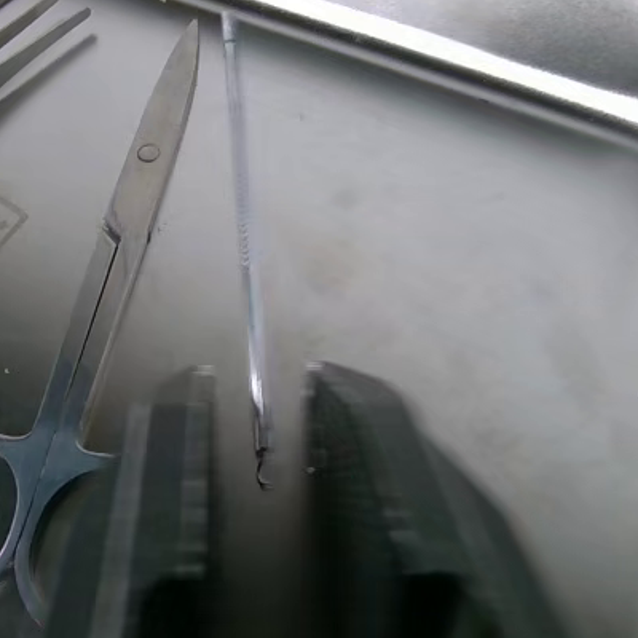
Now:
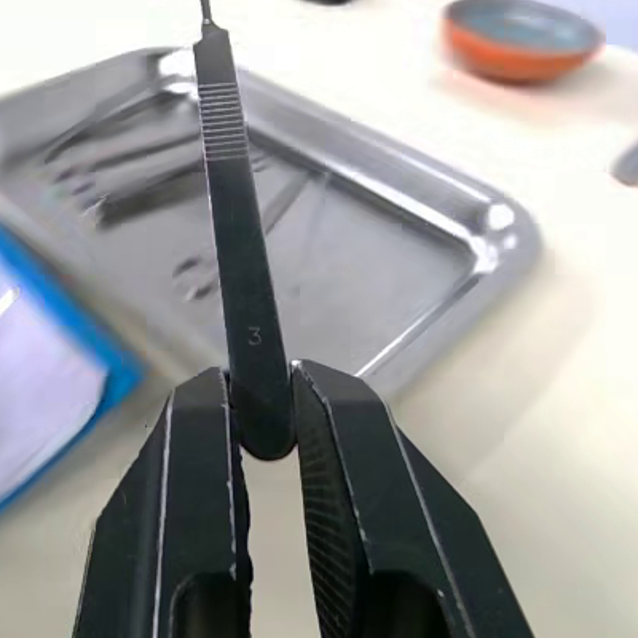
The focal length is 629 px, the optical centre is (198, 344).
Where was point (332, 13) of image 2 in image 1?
out of view
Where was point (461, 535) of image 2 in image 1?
on the gripper
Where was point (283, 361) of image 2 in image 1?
on the gripper
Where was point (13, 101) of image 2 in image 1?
out of view
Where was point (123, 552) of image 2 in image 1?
on the gripper
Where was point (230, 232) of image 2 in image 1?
moved
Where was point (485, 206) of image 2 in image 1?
out of view
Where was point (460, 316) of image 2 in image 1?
out of view
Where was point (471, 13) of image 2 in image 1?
out of view
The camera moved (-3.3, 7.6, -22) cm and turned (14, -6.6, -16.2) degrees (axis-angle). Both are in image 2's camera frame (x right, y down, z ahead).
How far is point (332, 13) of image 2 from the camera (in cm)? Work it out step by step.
Same point in image 1: out of view, so can't triangulate
Estimated depth ~ 57.6 cm
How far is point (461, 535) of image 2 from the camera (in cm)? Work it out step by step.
Same point in image 1: it moves with the camera, so can't triangulate
Estimated depth ~ 6.3 cm
